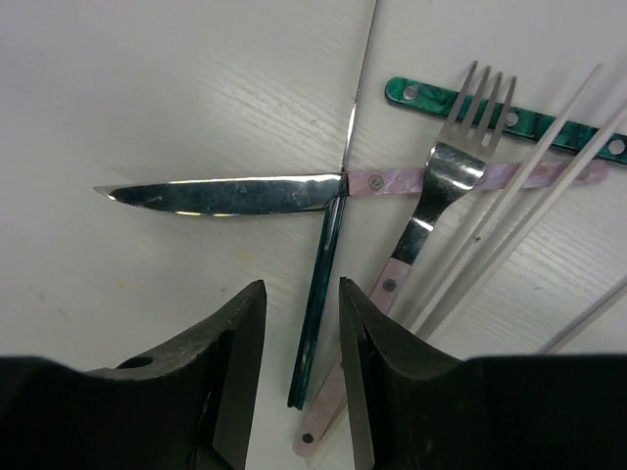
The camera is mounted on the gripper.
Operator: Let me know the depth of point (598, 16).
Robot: 171 millimetres
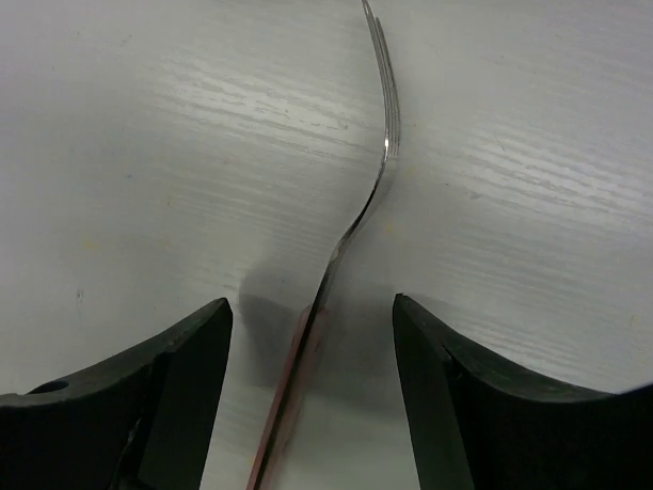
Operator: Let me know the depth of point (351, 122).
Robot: 143 millimetres
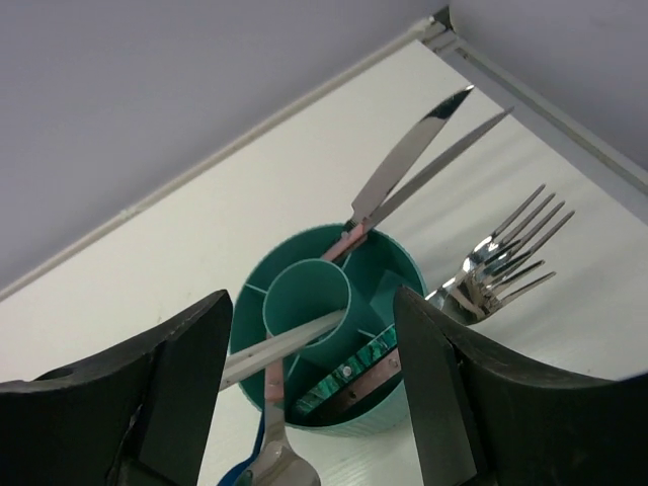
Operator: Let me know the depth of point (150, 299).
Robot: 478 millimetres
